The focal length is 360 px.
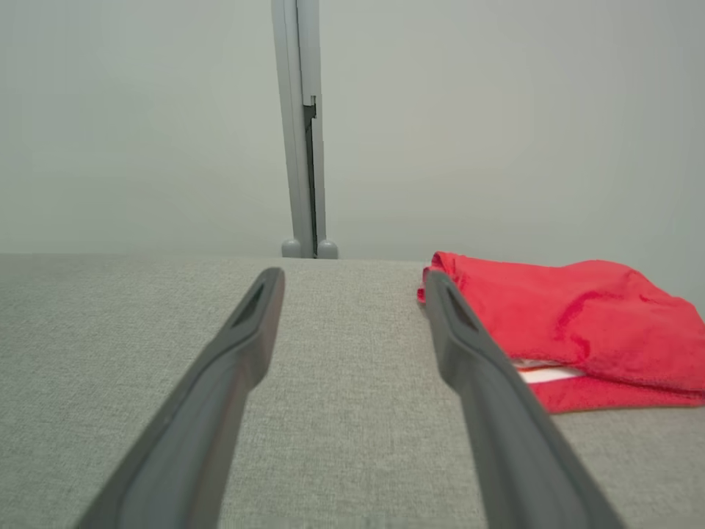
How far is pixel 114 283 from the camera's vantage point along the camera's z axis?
0.351 meters

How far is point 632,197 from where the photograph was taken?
0.590 metres

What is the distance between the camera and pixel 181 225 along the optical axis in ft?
2.277

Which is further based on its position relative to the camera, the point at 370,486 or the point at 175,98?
the point at 175,98

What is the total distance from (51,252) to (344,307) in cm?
77.5

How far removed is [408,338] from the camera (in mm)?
278

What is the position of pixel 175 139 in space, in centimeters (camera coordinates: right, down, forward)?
(-30.2, -21.3, 61.1)

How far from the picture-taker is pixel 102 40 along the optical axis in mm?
541

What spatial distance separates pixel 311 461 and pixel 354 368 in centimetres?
6.9

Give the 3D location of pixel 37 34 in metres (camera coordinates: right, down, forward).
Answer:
(-0.500, -0.363, 0.543)

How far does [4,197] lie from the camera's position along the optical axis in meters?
0.698

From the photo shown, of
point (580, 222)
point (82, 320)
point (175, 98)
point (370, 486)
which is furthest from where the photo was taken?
point (580, 222)

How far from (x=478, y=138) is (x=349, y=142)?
20.8cm

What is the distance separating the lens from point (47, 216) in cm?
71.1

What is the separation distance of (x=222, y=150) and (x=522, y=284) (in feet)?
1.738

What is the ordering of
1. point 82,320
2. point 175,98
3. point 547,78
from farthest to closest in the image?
point 175,98, point 547,78, point 82,320

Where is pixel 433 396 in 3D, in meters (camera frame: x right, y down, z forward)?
(0.052, 0.085, 0.231)

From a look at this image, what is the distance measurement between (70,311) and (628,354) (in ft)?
1.422

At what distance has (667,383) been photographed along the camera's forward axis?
0.224 m

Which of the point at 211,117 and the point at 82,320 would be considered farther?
the point at 211,117

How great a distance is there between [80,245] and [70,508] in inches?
28.67

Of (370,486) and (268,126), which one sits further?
(268,126)

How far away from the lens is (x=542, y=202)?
2.003 feet
